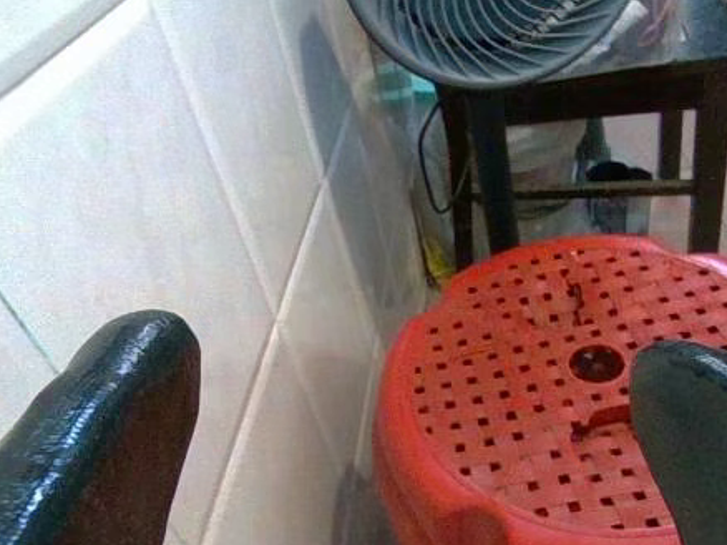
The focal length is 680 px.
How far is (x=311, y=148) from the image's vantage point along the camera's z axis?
59.0cm

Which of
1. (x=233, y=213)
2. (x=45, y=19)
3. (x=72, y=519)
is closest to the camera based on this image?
(x=72, y=519)

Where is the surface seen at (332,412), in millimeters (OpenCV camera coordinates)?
(-27, 123, 587)

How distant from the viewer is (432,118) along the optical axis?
3.069 feet

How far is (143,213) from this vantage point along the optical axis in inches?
12.79

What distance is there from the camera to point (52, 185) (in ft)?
0.882

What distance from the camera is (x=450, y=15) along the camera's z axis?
52.9cm

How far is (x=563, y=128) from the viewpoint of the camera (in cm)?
93.6

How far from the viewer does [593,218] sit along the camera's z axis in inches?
42.07

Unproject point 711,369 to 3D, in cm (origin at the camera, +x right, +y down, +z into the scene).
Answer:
(4.3, 1.2, 8.2)

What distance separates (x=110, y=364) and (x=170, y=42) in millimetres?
324

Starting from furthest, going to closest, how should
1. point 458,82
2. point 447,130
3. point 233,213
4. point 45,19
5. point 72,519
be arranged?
point 447,130 → point 458,82 → point 233,213 → point 45,19 → point 72,519

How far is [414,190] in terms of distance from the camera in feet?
3.462

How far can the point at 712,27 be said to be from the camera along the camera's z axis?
33.73 inches

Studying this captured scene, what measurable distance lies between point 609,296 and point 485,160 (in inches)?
10.55

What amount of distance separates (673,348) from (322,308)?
1.634ft

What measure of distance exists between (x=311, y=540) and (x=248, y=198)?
0.863 ft

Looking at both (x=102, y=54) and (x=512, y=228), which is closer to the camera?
(x=102, y=54)

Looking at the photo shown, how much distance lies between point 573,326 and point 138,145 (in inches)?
11.65

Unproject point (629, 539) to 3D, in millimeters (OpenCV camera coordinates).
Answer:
(136, 136, 335)

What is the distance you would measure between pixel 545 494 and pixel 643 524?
0.169 feet

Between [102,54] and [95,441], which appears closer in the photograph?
[95,441]

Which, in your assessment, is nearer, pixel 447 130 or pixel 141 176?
pixel 141 176
